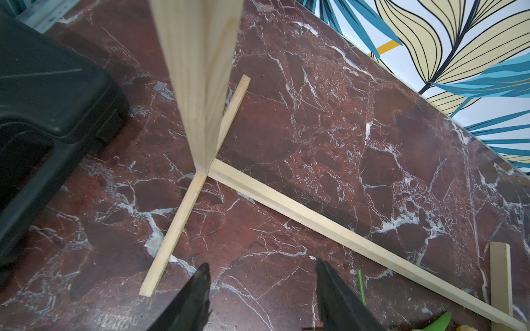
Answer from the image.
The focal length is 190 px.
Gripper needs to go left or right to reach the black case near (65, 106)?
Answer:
Pretty sure it's left.
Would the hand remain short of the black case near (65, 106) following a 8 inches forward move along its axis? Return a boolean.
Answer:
False
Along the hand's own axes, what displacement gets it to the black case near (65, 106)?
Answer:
Go 6.7 inches left, 2.3 inches up and 4.0 inches forward.
